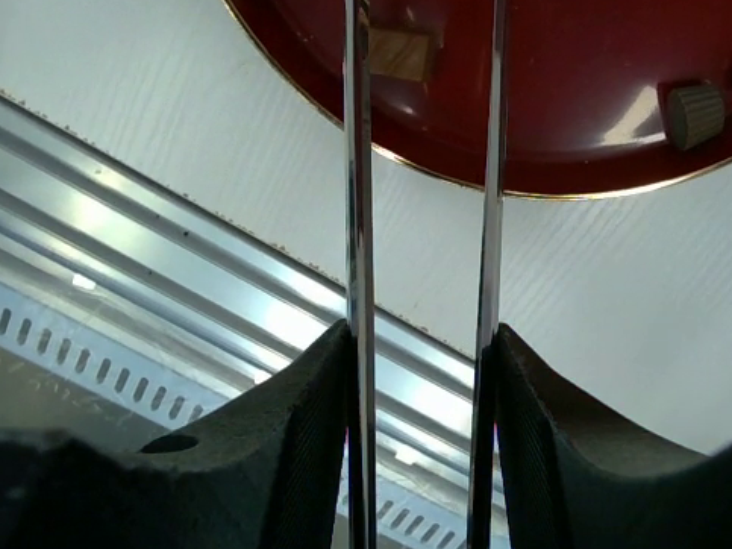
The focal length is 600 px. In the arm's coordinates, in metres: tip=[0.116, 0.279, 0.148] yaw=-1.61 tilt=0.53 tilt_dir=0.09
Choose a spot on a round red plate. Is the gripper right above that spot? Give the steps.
Round red plate: at (637, 2)
Going straight down, the gripper lands at: (449, 205)
Gap right in the image ≈ 0.076 m
Gap up in the image ≈ 0.087 m
Image right, in the arm's axes = (cos(yaw), sin(yaw)) = (cos(-1.61), sin(-1.61)) = (-0.039, -0.999)
Image up, in the arm's axes = (-sin(yaw), cos(yaw)) = (0.999, -0.039)
Move = gap right × image right + gap up × image up = 0.076 × (-0.039, -0.999) + 0.087 × (0.999, -0.039) = (0.084, -0.079) m
Target = tip + move = (0.116, 0.279) + (0.084, -0.079) = (0.200, 0.200) m
Distance to move = √(0.084² + (-0.079)²) = 0.115 m
Lined up (within 0.02 m)? 0.115 ≥ 0.02, so no
